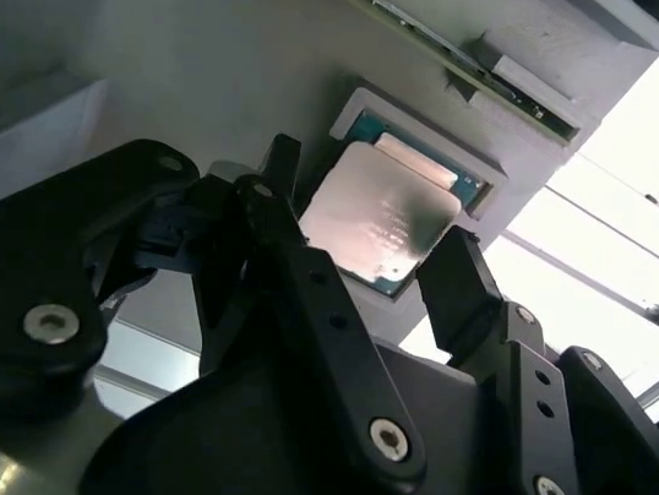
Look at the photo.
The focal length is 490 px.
- need distance the small square silver-topped cpu near (375, 221) to the spot at (496, 436)
- 90 mm
- How far does the small square silver-topped cpu near (375, 221) lie from the point of view of this shot?
- 158 mm
- From the camera, how far is the spot at (496, 436)?
- 79 mm
